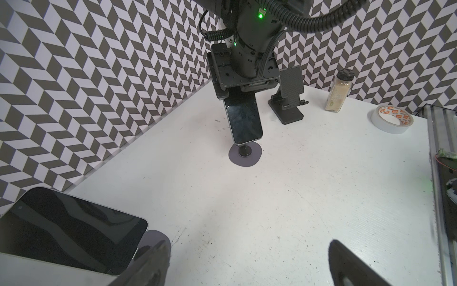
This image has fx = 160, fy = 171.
> If this photo were rotated a quarter turn clockwise, which part would the phone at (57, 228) end up in, bottom or top?
top
> If you swept your gaze across the photo from one side edge to the other, which edge, left or right, should you start from to reach the phone as early as possible?
left
